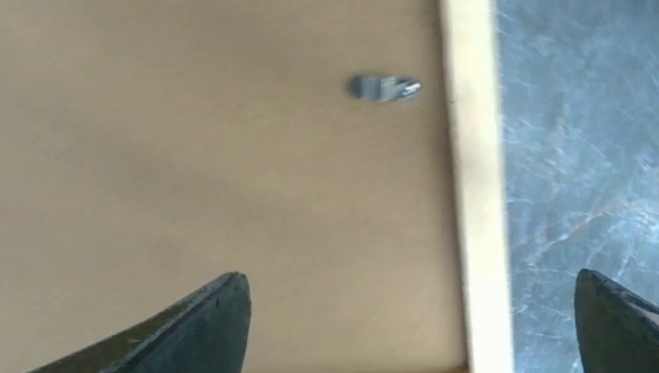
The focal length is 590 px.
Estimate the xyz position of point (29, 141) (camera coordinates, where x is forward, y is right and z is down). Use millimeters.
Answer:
(257, -120, -18)

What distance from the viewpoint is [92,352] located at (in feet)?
0.332

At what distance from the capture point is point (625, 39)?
0.992ft

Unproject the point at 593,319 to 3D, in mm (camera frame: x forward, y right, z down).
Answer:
(123, 59, 30)

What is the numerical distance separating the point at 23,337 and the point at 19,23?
0.130m

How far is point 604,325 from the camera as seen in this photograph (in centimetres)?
11.6

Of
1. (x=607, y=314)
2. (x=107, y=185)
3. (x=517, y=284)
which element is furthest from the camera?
(x=517, y=284)

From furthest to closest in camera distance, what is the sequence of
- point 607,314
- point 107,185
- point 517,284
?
point 517,284, point 107,185, point 607,314

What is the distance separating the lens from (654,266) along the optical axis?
0.326m

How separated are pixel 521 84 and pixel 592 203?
8.1 cm

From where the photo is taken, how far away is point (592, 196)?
31.3cm

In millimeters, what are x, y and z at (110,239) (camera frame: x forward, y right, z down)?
(266, -93, 23)

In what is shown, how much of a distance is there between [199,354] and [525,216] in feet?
0.767

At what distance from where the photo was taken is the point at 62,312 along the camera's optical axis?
270 mm

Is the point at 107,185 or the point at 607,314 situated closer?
the point at 607,314

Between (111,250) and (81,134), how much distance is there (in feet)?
0.166

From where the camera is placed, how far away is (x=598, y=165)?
0.311 m

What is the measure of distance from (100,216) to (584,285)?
20.5 centimetres

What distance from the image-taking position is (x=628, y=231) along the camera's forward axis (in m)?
0.320

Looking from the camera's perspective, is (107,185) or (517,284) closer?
(107,185)

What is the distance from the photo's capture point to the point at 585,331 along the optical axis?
13.0cm
